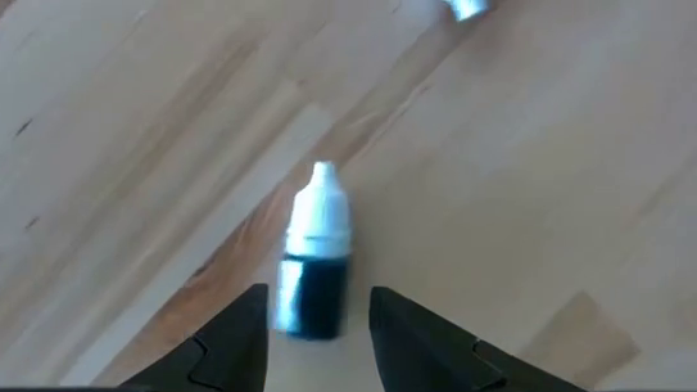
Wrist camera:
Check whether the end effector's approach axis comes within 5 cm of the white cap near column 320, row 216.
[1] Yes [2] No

1

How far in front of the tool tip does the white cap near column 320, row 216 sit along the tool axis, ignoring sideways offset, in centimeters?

0.9 cm

